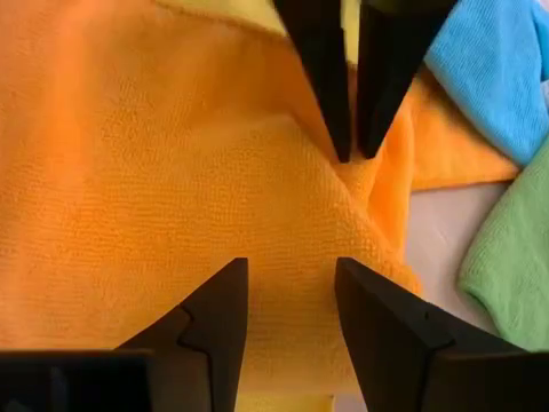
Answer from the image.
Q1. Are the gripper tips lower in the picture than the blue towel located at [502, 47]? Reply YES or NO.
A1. YES.

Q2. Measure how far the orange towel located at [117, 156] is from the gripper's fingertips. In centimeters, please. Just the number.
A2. 9.4

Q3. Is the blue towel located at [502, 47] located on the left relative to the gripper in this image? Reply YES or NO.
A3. NO.

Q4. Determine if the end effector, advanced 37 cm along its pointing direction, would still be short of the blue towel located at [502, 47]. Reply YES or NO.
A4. NO.

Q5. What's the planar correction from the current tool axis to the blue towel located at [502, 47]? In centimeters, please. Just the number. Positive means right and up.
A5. [14.4, 6.9]

